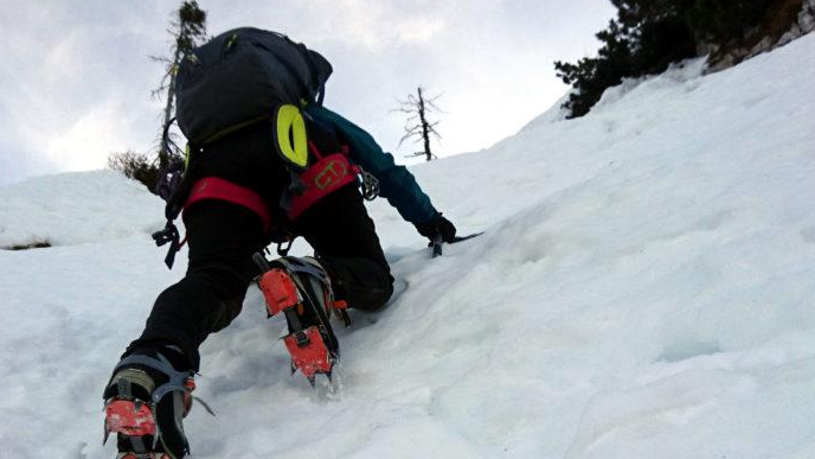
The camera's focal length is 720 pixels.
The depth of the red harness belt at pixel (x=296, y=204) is 1.7m.
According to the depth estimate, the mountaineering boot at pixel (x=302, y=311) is 1.4m from the camera.
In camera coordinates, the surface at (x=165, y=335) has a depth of 1.3m.
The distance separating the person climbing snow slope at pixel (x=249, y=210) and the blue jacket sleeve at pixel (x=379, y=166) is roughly 0.4m.
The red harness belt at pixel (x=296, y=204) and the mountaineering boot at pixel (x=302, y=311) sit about 0.3m from each other.
